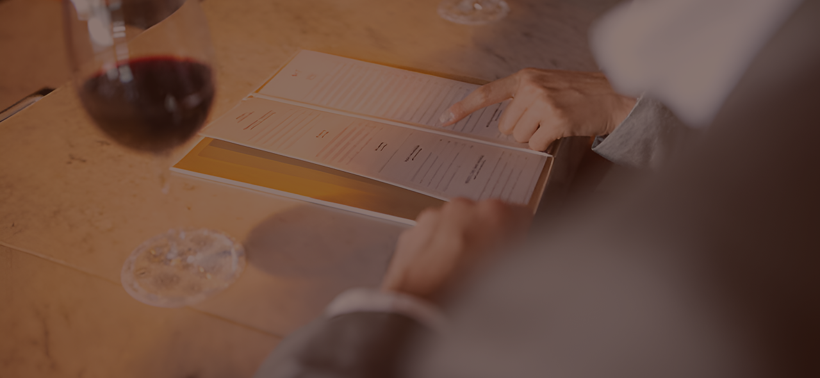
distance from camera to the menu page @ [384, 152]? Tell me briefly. In this image, the depth of the menu page @ [384, 152] is roughly 0.595m.
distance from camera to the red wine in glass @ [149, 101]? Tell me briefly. In this image, the depth of the red wine in glass @ [149, 101] is roughly 0.435m.
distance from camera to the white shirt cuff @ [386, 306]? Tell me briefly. In this image, the depth of the white shirt cuff @ [386, 306] is roughly 0.406m.
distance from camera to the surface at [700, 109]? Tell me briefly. In this image, the depth of the surface at [700, 109] is roughly 0.654m.
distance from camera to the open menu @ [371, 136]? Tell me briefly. In this image, the depth of the open menu @ [371, 136] is roughly 0.615m.
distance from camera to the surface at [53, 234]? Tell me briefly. In this image, the depth of the surface at [53, 234] is roughly 0.525m.
